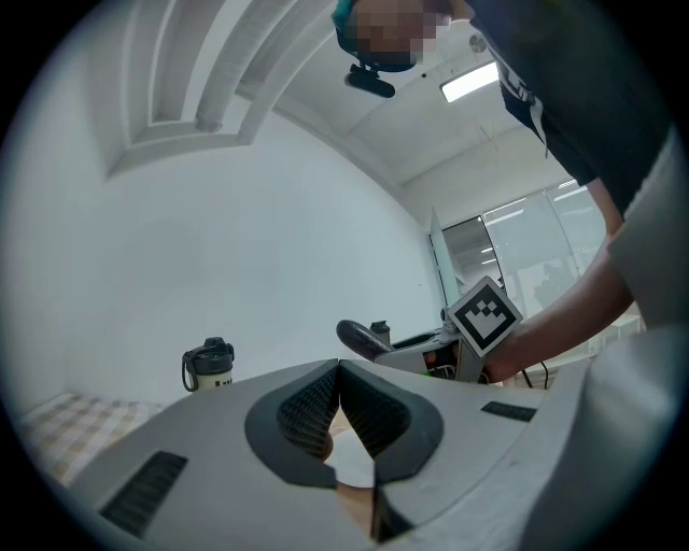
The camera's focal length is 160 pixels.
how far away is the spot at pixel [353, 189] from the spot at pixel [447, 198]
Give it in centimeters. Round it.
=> about 193 cm
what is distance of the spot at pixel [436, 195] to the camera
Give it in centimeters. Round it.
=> about 229 cm
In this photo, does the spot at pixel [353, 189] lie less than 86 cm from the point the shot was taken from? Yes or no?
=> no
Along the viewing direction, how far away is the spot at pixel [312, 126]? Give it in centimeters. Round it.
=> about 126 cm
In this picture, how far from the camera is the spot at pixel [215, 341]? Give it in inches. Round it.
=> about 10 in
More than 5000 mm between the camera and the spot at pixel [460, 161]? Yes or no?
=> no
